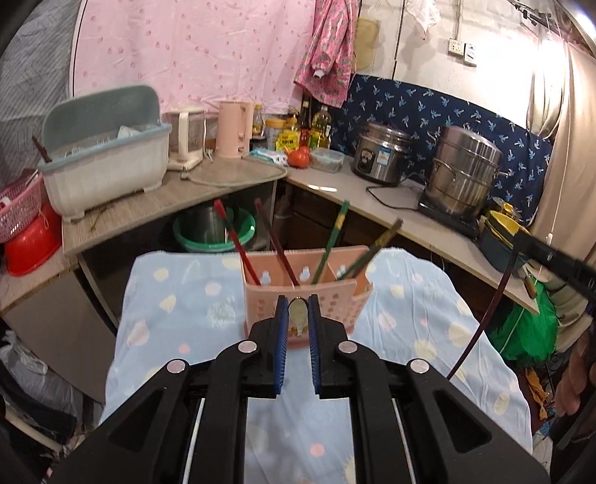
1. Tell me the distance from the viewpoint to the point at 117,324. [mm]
557 millimetres
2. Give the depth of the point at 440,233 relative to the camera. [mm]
707 millimetres
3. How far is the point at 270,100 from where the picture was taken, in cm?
110 centimetres
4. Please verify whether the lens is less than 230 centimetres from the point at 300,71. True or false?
true
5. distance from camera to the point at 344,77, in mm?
1028 millimetres
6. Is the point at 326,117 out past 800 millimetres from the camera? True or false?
true
